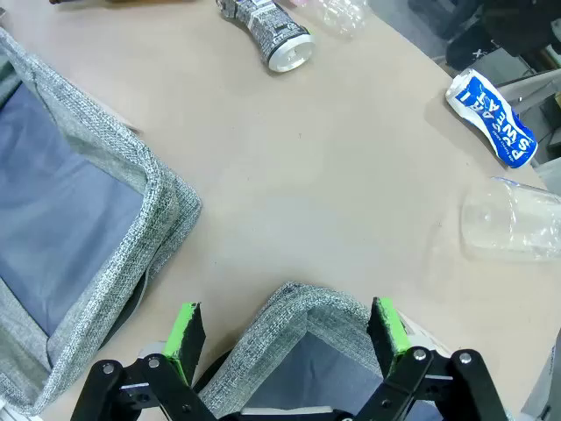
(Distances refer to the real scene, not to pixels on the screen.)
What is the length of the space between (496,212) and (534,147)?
0.095 meters

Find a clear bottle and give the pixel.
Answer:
(512,229)

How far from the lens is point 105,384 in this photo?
0.251 feet

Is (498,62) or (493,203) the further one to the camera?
(498,62)

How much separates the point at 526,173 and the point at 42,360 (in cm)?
58.9

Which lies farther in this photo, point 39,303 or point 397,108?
point 397,108

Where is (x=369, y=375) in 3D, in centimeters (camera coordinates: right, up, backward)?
(8.0, -14.3, -25.4)

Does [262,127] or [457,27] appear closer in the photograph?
[262,127]

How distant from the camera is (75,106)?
0.495 feet

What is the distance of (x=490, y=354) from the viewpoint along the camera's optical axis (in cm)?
28.6

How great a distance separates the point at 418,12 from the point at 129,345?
6.428ft

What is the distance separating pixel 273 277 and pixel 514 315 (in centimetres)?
30.3

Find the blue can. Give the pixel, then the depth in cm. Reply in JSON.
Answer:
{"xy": [492, 117], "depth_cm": 29.0}

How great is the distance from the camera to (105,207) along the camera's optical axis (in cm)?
24.3

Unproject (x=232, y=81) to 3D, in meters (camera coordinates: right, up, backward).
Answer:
(-0.047, 0.132, -0.286)

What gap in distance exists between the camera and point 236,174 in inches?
10.73

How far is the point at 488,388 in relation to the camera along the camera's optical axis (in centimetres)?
6.9

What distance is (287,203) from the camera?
0.905ft

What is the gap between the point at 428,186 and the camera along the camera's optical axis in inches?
11.85

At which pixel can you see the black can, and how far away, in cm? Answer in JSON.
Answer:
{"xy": [267, 35], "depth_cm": 25.6}
